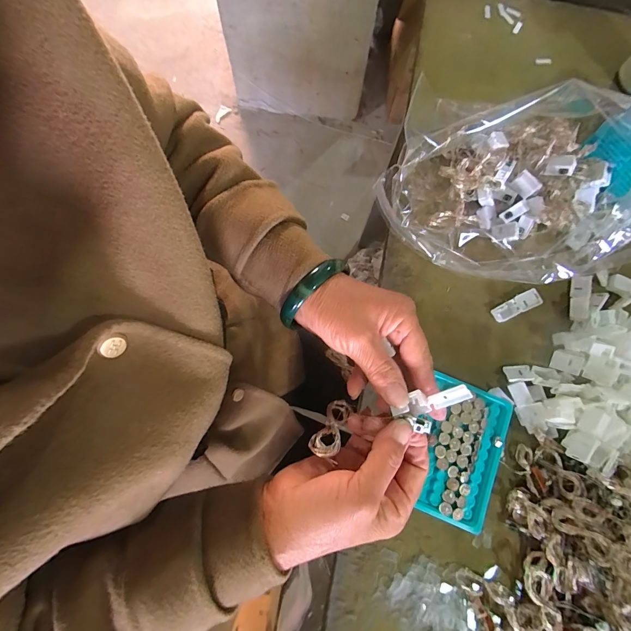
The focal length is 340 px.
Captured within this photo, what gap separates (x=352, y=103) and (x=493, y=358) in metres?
1.106

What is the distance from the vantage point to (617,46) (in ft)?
1.545

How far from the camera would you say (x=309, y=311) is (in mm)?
246

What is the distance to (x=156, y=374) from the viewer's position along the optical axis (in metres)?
0.212

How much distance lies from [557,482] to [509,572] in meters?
0.100

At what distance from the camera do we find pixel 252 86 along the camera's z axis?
113.7 centimetres

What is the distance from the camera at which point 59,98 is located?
0.156 m

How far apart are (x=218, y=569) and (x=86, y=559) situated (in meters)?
0.097

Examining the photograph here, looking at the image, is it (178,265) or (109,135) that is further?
(178,265)

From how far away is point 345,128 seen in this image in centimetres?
121.8

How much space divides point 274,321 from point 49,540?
36.8 centimetres

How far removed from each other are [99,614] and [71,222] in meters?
0.243

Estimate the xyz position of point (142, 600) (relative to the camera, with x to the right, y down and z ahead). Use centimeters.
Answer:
(-10.7, 17.7, 20.9)

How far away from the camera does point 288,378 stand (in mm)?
489

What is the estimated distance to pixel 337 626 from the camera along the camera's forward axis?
315 millimetres

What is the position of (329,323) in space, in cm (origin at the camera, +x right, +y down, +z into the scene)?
(1.0, 0.6, 23.9)

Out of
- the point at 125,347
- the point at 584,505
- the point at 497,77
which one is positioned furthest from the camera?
the point at 497,77

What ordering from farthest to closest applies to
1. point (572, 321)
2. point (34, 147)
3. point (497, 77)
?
1. point (497, 77)
2. point (572, 321)
3. point (34, 147)

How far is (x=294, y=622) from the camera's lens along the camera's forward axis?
0.558 m

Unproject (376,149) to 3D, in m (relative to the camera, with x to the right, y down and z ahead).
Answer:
(0.216, -0.591, 1.200)

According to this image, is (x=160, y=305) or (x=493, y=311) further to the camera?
(x=493, y=311)

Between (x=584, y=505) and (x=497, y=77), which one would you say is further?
(x=497, y=77)

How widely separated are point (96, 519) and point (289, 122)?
1319mm
